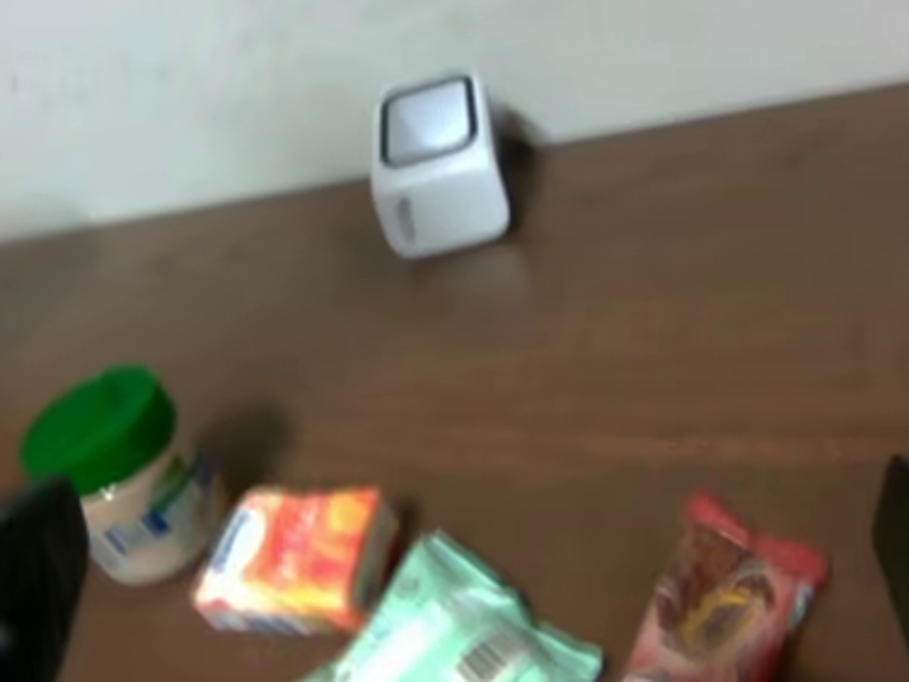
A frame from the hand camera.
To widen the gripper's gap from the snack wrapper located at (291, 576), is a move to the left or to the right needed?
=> right
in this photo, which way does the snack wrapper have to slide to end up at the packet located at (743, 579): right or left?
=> right
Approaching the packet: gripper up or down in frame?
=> down
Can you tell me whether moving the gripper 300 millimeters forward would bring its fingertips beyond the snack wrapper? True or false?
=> true
